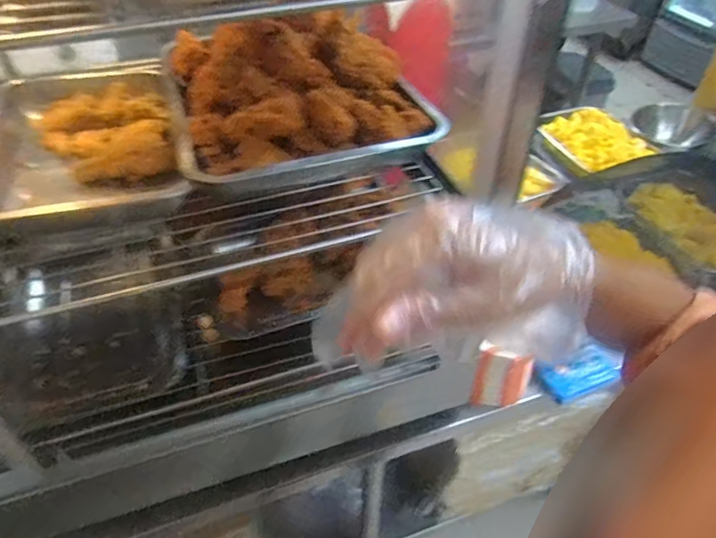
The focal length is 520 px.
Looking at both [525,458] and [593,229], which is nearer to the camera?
[593,229]

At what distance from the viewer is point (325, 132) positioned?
1.820 ft

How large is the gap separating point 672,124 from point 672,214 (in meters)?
0.55

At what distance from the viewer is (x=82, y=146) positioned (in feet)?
1.96

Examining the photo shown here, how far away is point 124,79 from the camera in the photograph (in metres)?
0.65

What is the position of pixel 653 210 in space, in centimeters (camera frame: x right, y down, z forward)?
(60.7, -12.0, 106.5)

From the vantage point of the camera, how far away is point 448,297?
0.858 feet

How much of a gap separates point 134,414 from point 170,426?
0.04 m

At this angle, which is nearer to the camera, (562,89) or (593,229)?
(593,229)

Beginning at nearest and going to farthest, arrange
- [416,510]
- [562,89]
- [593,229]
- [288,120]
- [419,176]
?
[288,120], [419,176], [593,229], [416,510], [562,89]

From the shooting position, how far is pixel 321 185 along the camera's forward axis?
1.845 ft

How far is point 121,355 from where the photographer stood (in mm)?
624

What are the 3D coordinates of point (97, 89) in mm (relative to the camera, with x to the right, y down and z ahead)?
(-329, -227, 654)

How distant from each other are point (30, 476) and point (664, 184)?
3.974 ft

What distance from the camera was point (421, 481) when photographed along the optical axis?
1205mm

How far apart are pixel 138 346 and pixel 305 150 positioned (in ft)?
1.03

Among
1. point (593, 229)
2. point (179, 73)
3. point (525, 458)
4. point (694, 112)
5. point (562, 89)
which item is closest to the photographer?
point (179, 73)

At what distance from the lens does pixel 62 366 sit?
610 mm

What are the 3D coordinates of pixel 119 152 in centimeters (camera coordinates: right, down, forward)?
(-25.6, -12.5, 55.6)

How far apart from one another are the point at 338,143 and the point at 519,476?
0.92 metres

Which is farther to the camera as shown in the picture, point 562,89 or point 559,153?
point 562,89

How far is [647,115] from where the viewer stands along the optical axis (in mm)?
1417

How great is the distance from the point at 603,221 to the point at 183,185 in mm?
838
